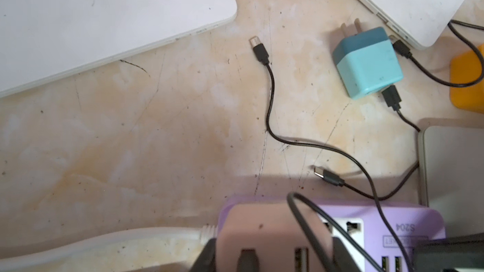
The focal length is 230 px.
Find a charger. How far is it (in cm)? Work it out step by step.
Position in the image: (364, 54)
Endpoints: (355, 33), (377, 91)
Apparent span = √((377 - 355)² + (91 - 33)²) = 62 px
Actual span ≈ 4.6 cm
Distance = focal length · actual span / apparent span = 230 · 4.6 / 62 = 17.1 cm
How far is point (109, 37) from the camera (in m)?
0.171
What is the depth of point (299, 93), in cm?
19.7
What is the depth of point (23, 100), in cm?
17.0
